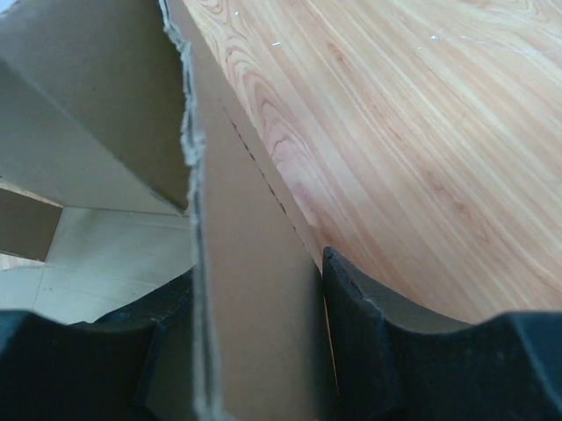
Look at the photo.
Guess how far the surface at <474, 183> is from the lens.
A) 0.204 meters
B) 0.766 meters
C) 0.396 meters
A)
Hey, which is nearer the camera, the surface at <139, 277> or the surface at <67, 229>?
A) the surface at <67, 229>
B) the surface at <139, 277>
B)
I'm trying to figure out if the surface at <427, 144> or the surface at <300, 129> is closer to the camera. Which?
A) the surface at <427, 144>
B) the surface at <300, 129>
A)
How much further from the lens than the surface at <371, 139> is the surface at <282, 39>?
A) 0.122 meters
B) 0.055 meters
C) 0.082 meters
B)
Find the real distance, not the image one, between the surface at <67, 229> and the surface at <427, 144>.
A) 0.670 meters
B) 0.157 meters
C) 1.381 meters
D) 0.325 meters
D)
